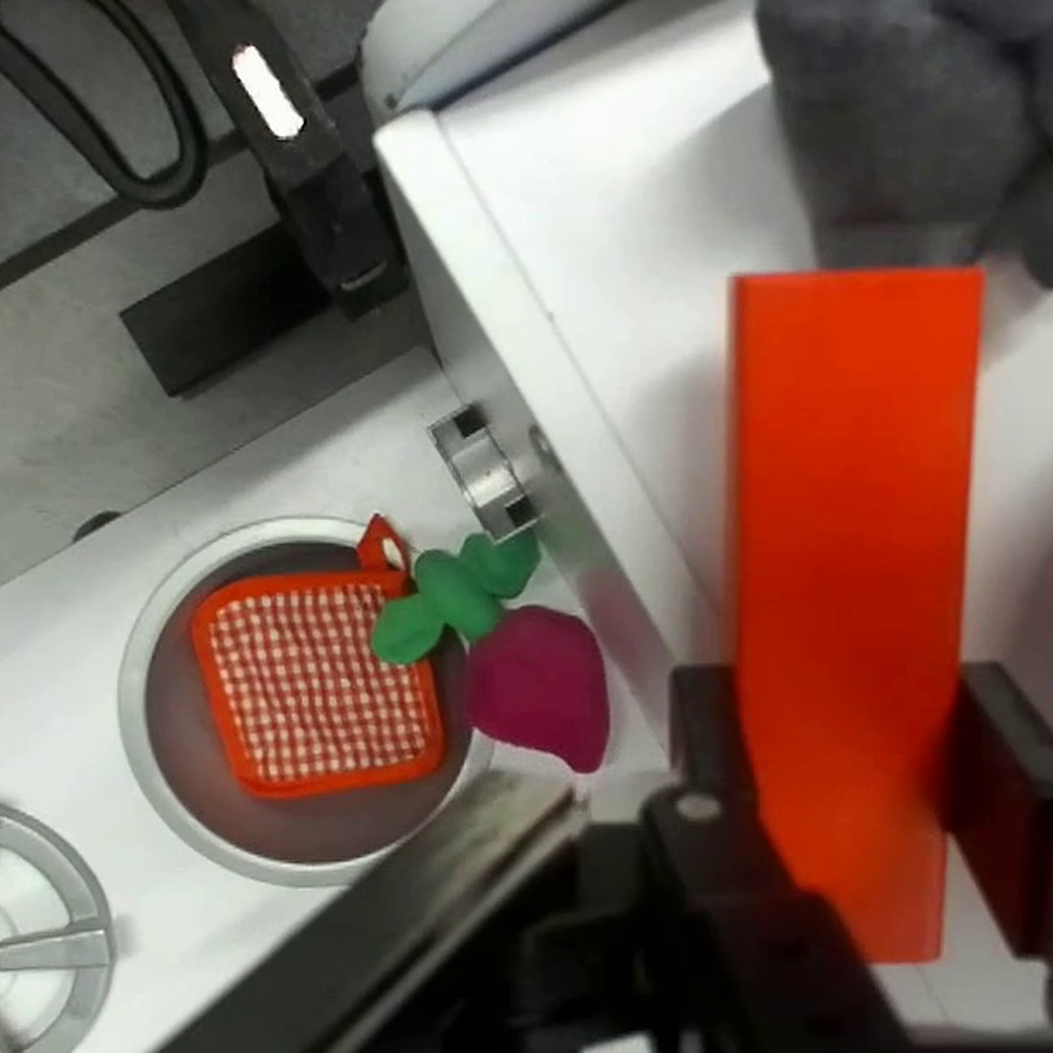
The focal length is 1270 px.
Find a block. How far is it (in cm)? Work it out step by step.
Position in the image: (853, 501)
Endpoints: (733, 611), (962, 617)
Size in pixels = √((962 − 733)² + (617 − 611)²) = 229 px
Actual size ≈ 2.9 cm
Depth = focal length × actual size ÷ size in pixels = 1270 × 2.9 ÷ 229 = 16.1 cm
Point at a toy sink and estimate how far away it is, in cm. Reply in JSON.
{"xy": [313, 844], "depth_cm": 57.8}
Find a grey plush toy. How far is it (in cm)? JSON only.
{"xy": [922, 106], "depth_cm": 14.6}
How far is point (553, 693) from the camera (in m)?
0.533
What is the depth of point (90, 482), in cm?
95.0
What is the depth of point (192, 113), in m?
0.281
